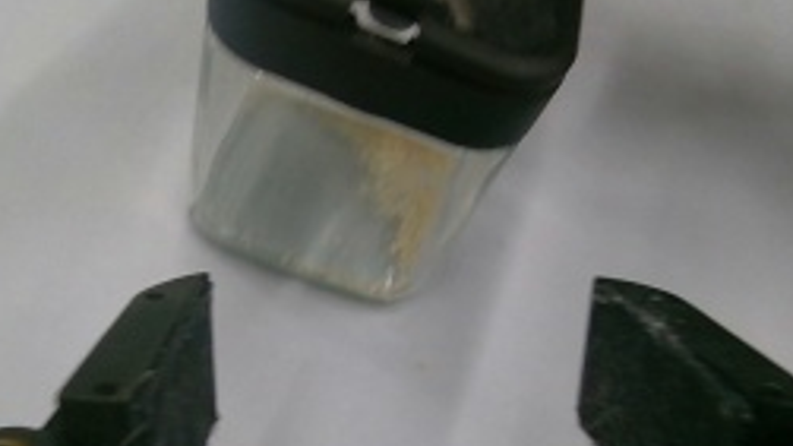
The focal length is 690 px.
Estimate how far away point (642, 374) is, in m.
0.088
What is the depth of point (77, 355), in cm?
16.8
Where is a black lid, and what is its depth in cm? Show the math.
Position in the image: (421, 23)
Edges: (225, 42), (576, 42)
Size in the image = 576 - 225 = 351 px
Physical size ≈ 6.8 cm
Depth = focal length · physical size / size in the image = 690 · 6.8 / 351 = 13.4 cm
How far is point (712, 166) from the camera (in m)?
0.266
